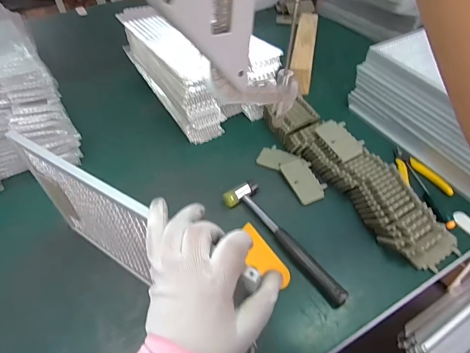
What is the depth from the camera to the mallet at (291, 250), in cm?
52.5
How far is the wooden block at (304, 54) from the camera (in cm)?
86.1
